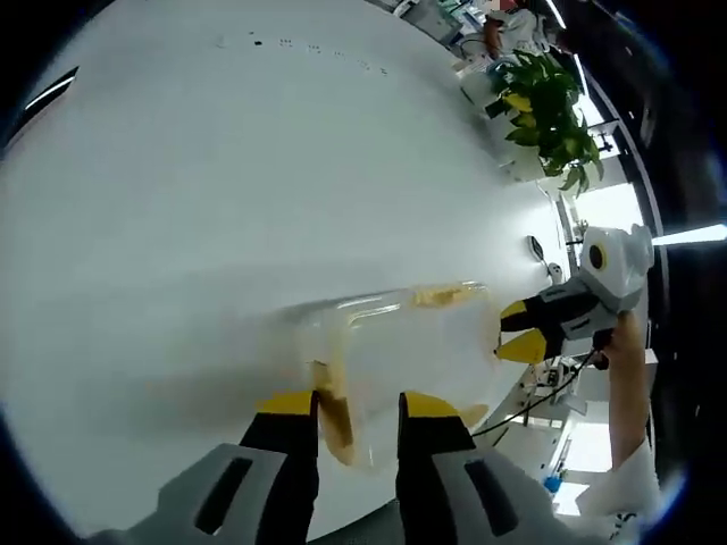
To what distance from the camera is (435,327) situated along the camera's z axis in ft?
0.83

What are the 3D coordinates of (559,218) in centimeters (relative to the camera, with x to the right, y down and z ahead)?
(120.1, -37.5, 104.4)

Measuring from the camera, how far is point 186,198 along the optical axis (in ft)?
0.44

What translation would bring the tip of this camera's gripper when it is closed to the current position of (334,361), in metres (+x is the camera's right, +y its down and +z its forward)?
(-0.018, 0.013, 0.058)

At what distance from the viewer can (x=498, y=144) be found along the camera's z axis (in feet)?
1.54

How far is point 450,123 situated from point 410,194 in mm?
251

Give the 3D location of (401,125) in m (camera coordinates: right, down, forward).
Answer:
(0.056, -0.210, 0.273)

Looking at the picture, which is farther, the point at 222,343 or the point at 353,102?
the point at 353,102

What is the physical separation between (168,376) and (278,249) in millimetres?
125

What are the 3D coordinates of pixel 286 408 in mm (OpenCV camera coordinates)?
(-30, 53, 86)

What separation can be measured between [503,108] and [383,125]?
44.2cm

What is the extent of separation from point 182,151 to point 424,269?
10.21 inches

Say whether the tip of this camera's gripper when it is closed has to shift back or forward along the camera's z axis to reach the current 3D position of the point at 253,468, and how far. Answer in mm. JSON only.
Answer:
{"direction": "back", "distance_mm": 78}

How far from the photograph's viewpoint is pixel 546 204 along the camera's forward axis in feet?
2.70

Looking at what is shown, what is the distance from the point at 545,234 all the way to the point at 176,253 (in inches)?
38.80

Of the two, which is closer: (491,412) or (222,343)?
(222,343)

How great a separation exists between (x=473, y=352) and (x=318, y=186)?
281mm

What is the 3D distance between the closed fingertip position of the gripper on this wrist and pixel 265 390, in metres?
0.08

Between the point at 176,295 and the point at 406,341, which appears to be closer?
the point at 176,295

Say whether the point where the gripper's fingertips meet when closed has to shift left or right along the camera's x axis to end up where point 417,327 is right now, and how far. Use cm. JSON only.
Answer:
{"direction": "right", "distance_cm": 6.0}

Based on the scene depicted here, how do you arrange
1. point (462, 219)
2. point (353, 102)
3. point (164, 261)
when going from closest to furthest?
1. point (164, 261)
2. point (353, 102)
3. point (462, 219)

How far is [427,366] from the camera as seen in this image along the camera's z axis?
240 mm

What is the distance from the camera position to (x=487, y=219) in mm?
369

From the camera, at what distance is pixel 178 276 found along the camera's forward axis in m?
0.13

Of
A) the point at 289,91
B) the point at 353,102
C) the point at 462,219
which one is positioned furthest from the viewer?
the point at 462,219

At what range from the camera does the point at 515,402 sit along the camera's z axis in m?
1.90

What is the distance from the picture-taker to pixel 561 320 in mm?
182
